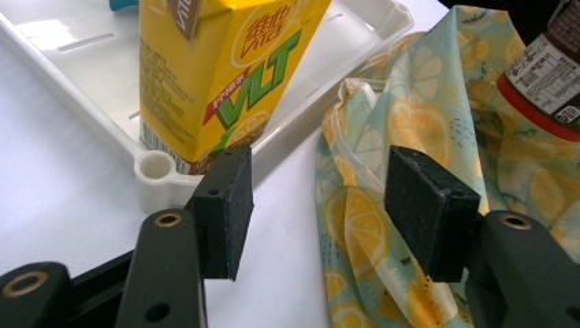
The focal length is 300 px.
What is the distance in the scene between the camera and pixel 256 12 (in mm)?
93

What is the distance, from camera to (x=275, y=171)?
192 millimetres

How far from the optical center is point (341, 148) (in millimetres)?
159

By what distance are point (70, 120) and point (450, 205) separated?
184mm

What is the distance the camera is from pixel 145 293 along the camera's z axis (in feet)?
0.166

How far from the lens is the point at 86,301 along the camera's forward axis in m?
0.062

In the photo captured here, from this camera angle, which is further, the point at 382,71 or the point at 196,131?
the point at 382,71

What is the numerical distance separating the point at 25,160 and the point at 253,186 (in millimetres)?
114

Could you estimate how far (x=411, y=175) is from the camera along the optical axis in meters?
0.088

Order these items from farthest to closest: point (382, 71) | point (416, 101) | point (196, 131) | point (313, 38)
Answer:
point (313, 38) > point (382, 71) > point (416, 101) > point (196, 131)

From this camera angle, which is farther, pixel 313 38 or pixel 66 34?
pixel 313 38

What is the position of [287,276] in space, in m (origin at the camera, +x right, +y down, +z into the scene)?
(0.000, 0.061, 0.160)

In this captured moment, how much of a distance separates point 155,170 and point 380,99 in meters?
0.124

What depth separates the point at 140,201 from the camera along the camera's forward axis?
0.474 feet

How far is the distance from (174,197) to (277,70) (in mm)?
78

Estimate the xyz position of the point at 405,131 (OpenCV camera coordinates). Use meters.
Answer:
(0.060, -0.016, 0.151)

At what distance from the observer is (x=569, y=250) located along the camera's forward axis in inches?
7.81
